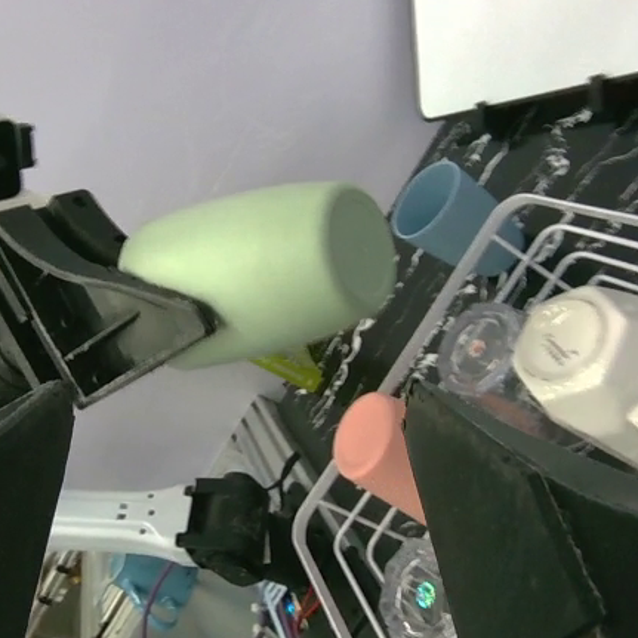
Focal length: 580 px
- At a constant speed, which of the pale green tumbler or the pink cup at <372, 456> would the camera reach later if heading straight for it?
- The pink cup.
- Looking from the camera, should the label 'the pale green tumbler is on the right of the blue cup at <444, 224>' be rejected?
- Yes.
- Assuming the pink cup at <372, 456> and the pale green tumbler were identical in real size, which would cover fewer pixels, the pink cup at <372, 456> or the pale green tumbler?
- The pink cup.
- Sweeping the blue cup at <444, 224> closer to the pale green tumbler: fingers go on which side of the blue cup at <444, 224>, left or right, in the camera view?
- Right.
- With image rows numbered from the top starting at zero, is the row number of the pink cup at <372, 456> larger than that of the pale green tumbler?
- Yes.
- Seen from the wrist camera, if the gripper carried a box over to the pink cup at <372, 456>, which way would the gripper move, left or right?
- Right.
